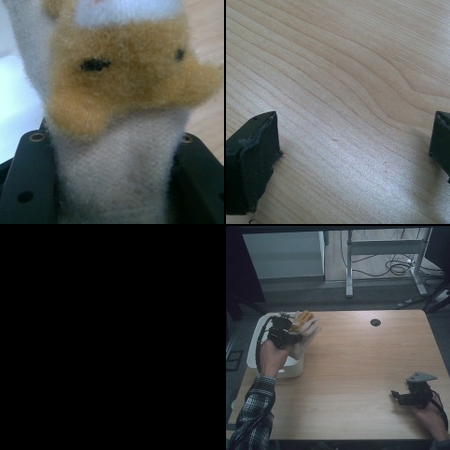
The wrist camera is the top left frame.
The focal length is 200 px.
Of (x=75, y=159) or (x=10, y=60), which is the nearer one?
(x=75, y=159)

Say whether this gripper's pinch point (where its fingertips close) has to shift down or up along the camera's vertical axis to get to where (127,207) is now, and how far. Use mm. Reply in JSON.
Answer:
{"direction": "down", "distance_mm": 25}

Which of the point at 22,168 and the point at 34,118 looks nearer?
the point at 22,168

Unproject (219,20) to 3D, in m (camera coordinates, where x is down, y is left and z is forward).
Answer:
(-0.153, -0.177, 0.359)

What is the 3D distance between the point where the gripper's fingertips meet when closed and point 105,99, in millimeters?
52

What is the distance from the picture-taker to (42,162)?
6.8 centimetres

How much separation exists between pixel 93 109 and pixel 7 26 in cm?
27.3

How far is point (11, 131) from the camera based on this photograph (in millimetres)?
237

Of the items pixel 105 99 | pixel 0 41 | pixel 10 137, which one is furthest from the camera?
pixel 0 41

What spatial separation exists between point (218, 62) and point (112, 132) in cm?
31.8

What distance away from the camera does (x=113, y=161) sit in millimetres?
64

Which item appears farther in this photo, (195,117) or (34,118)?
(195,117)

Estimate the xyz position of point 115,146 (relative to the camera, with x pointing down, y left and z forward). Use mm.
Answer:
(11, -1, 64)

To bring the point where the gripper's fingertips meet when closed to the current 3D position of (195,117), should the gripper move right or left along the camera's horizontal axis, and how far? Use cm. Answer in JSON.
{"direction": "right", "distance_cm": 11.5}

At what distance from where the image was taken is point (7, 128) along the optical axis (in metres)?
0.24

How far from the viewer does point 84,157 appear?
0.211 ft

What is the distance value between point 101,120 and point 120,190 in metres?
0.02

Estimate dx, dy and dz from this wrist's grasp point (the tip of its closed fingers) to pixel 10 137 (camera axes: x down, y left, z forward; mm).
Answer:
(25, 120, 121)

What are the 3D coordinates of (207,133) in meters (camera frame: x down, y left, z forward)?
(0.029, -0.124, 0.282)

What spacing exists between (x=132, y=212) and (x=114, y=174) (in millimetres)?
15

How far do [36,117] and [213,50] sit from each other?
0.928ft

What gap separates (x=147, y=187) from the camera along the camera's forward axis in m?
0.07

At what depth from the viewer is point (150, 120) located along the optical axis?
0.07 metres

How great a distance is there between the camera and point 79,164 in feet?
0.21

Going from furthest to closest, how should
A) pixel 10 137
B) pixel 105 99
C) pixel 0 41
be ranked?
pixel 0 41, pixel 10 137, pixel 105 99

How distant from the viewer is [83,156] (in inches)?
2.53
